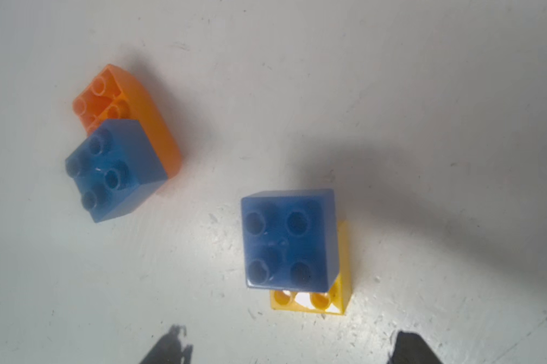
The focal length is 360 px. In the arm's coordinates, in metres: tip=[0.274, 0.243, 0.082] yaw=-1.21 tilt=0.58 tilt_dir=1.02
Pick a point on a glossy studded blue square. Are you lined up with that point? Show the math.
Glossy studded blue square: at (287, 239)
Where the gripper would land: (299, 305)
Offset right in the image ~ -0.004 m
Offset up in the image ~ 0.020 m
Image right, in the arm's axes = (cos(yaw), sin(yaw)) = (cos(-1.21), sin(-1.21)) = (0.353, -0.936)
Image up, in the arm's axes = (-sin(yaw), cos(yaw)) = (0.936, 0.353)
Move = offset right * image right + offset up * image up = -0.004 * (0.353, -0.936) + 0.020 * (0.936, 0.353) = (0.017, 0.011) m
Goal = tip + move = (0.274, 0.243) + (0.017, 0.011) = (0.291, 0.254) m
Length of the move = sqrt(0.017**2 + 0.011**2) = 0.02025 m
Lined up (within 0.02 m)? 0.02025 >= 0.02, so no
